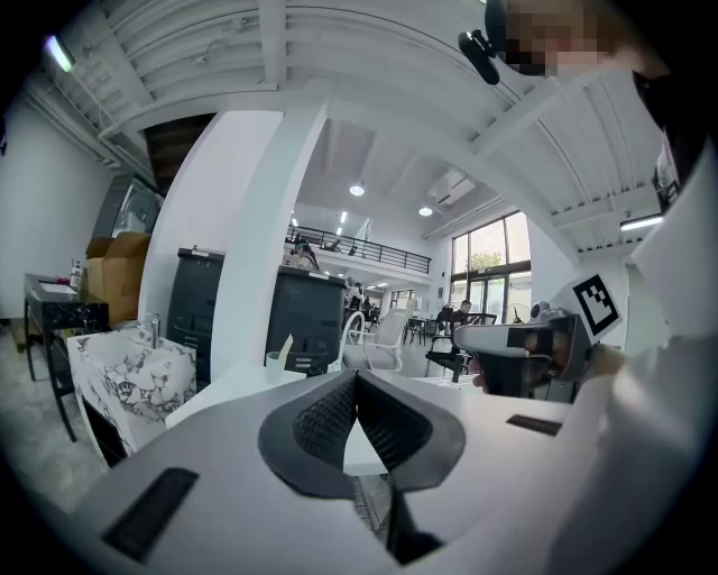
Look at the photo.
Which is the closer of the two, the spot at pixel 452,234 or the cup at 274,363?
cup at 274,363
I'd like the distance from the camera to the spot at pixel 384,161. Report lengths in feet. Digits only.
14.9
Kindly provide the distance between the cup at 274,363 and the spot at pixel 384,161. Report lengths in feet. Digits only.
19.5
How far does the spot at pixel 433,228 lie from the point of view of this shot in feet? Digits only.
22.0
Quick one: the spot at pixel 374,209 or the spot at pixel 496,358, which is farther out from the camera?
spot at pixel 374,209
How far would I have to move to get from the spot at pixel 374,209 to the spot at pixel 496,358 in a straight line in feet? Digits only.
22.8
Say the depth of the spot at pixel 434,163. Report lengths in feet. Digits only.
13.7
How far away from the viewer does the spot at pixel 504,288 sit in feet? Digits only.
13.7
